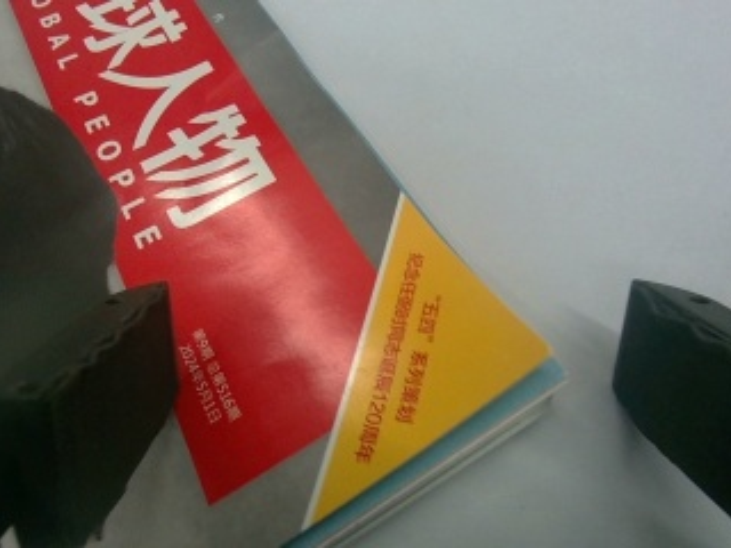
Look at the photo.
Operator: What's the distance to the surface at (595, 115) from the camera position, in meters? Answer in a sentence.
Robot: The surface at (595, 115) sits 0.130 m from the camera.
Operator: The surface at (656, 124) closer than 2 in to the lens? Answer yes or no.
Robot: No.
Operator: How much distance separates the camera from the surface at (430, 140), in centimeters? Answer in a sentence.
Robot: Measured from the camera, the surface at (430, 140) is 12.8 cm away.
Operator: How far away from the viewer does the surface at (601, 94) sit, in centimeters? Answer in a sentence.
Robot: From the viewpoint of this photo, the surface at (601, 94) is 13.3 cm away.
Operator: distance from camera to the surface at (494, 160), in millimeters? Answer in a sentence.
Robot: Measured from the camera, the surface at (494, 160) is 125 mm away.
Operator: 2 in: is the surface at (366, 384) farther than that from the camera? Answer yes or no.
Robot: Yes.
